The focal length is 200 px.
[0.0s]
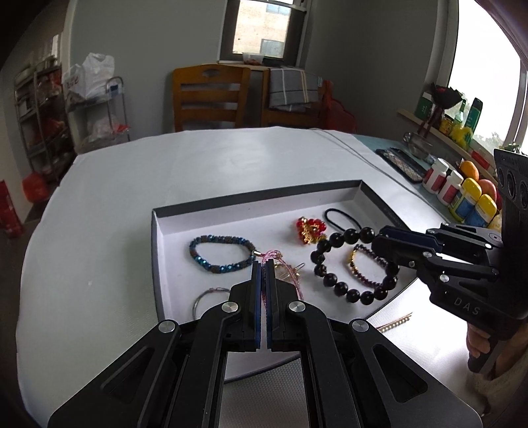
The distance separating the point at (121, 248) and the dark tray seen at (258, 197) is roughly 6.8 inches.
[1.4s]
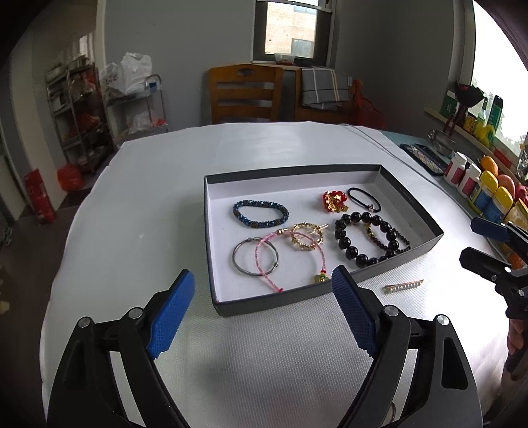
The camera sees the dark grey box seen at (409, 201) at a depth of 9.9 inches.
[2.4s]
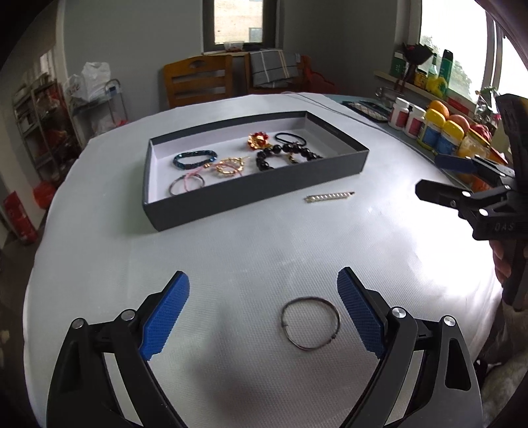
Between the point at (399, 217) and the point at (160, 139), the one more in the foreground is the point at (399, 217).
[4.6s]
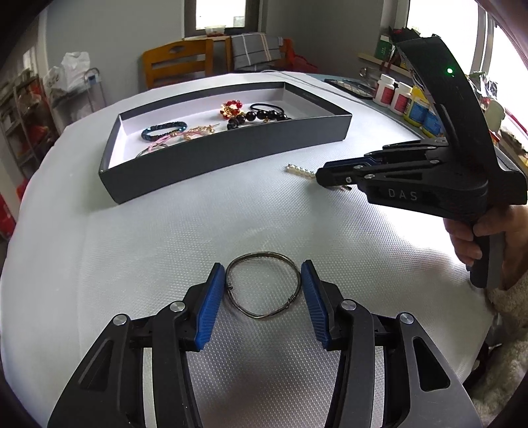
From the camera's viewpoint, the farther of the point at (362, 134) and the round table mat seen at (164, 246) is the point at (362, 134).
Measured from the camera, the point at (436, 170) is 3.3 inches away.
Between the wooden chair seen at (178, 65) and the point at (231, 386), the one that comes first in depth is the point at (231, 386).
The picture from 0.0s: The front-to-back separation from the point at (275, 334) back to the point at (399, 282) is 5.4 inches.
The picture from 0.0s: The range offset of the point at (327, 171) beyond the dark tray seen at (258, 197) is 5.5 inches.
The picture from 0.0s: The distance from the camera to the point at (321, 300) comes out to 7.1 inches.
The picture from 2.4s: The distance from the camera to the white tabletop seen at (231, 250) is 7.3 inches.
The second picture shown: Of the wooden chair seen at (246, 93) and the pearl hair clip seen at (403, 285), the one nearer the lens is the pearl hair clip.
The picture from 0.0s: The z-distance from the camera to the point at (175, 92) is 33.3 inches.
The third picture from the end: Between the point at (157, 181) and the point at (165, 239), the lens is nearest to the point at (165, 239).
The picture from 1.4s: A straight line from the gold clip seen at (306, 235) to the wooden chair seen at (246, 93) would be 41.6 inches long.
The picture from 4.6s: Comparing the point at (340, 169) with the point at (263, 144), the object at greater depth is the point at (263, 144).
